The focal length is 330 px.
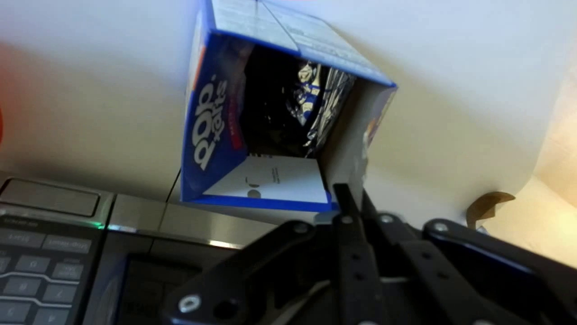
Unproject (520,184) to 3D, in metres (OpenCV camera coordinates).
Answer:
(0.324, 0.029, 0.464)

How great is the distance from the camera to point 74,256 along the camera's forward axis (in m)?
0.25

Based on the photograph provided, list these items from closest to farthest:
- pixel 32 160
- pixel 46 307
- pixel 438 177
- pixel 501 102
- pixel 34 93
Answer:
pixel 46 307 → pixel 34 93 → pixel 32 160 → pixel 501 102 → pixel 438 177

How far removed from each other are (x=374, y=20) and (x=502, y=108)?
198 mm

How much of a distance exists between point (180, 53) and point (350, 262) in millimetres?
224

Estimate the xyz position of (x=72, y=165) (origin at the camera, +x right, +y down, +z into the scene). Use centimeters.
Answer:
(-19.5, 0.2, 29.7)

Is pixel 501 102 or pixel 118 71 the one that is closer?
pixel 118 71

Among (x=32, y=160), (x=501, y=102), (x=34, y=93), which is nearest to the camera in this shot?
(x=34, y=93)

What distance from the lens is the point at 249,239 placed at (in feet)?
1.14

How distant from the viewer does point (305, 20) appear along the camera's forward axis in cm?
23.4

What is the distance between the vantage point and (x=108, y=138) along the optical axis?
28.8 cm

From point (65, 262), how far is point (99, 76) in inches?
5.51

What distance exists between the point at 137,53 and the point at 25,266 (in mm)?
168

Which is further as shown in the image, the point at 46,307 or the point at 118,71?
the point at 118,71

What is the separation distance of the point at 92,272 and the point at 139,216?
0.07 metres

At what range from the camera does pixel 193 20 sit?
24.5 centimetres

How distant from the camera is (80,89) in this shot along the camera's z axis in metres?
0.26

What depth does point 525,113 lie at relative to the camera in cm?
38.1

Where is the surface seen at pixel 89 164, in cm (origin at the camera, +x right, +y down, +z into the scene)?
(-18.2, 0.0, 30.0)

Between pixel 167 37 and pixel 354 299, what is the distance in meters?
0.24

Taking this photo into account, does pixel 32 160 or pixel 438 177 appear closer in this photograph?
pixel 32 160

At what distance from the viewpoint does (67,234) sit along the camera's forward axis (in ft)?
0.84

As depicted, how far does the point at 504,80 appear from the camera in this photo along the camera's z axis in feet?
1.13
